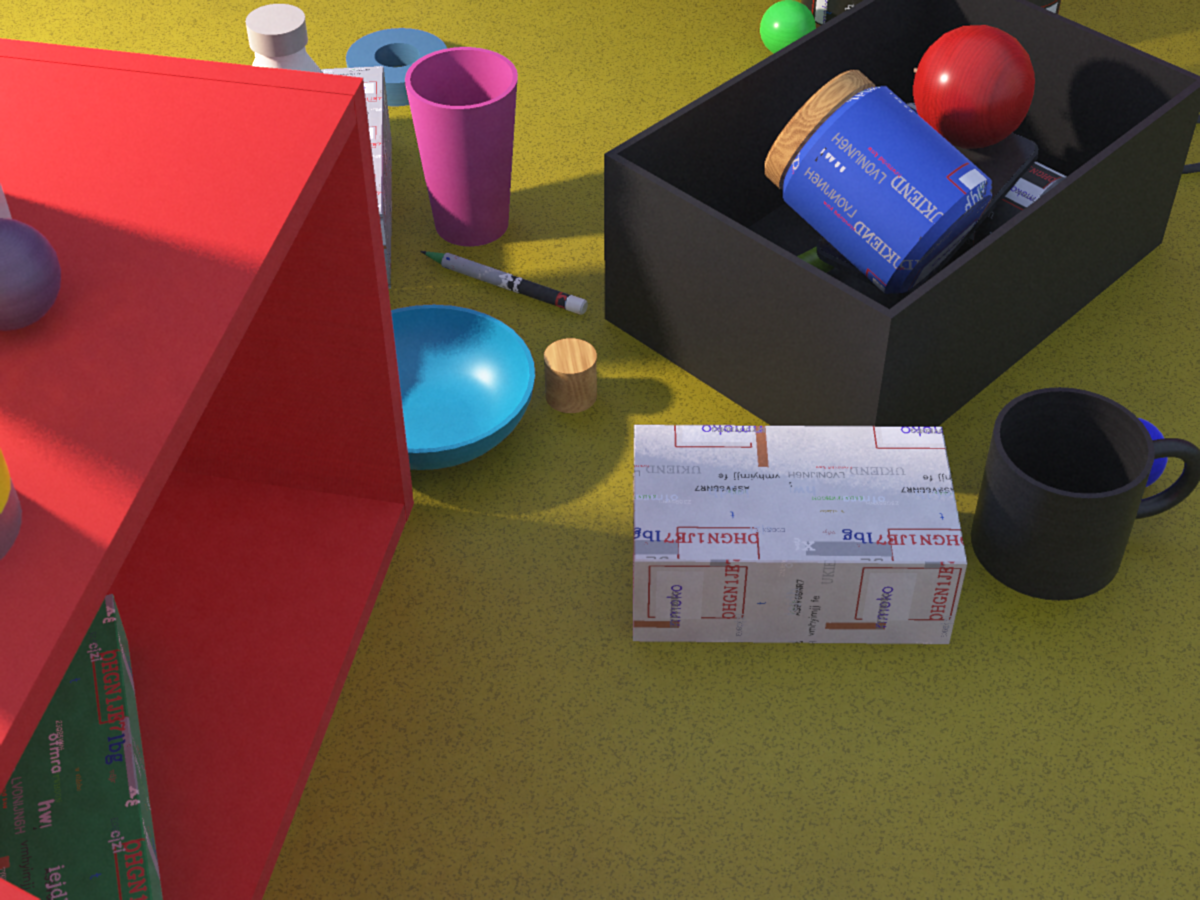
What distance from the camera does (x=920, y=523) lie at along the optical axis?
0.819m

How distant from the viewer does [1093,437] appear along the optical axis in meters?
0.878

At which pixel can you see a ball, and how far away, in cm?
(785, 24), 119.9 cm

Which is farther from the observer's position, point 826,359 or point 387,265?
point 387,265

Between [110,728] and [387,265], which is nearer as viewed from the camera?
[110,728]

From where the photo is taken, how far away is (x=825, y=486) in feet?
2.746

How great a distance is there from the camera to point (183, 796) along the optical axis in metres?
0.768

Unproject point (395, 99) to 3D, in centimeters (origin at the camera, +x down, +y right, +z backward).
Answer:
(-24.5, -14.3, -118.2)

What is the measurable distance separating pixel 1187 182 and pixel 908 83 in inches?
7.66

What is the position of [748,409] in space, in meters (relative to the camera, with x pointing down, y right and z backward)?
(-0.023, 0.085, -0.964)

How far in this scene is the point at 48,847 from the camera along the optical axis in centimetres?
70.6

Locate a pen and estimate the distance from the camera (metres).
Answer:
(509, 282), 1.036 metres

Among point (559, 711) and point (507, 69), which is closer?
point (559, 711)

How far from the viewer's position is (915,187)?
891mm

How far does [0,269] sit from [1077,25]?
69.7cm

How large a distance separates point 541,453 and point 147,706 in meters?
0.258

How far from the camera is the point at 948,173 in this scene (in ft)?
2.937

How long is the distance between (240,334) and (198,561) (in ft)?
0.892

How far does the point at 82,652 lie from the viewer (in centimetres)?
77.9
